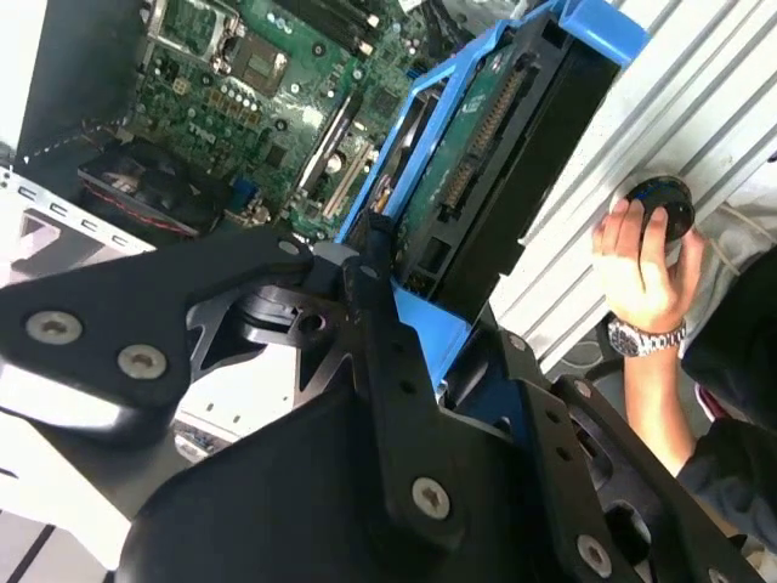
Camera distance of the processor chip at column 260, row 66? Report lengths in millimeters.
Somewhere near 417 millimeters.
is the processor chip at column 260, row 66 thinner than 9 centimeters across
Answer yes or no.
yes
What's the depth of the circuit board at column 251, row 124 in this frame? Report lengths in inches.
It's about 17.5 inches away.
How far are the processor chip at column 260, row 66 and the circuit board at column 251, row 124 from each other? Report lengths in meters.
Around 0.052 meters.
